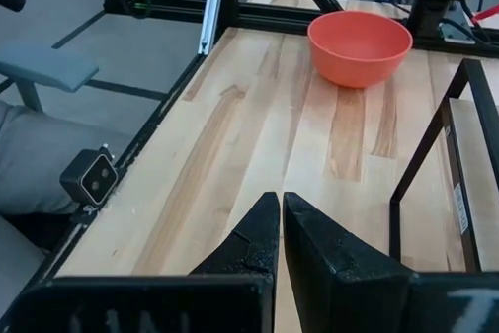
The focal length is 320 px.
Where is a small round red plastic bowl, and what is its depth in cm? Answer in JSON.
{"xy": [361, 42], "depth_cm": 52.8}
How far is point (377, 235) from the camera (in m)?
0.334
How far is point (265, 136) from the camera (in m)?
0.434
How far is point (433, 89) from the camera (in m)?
0.499
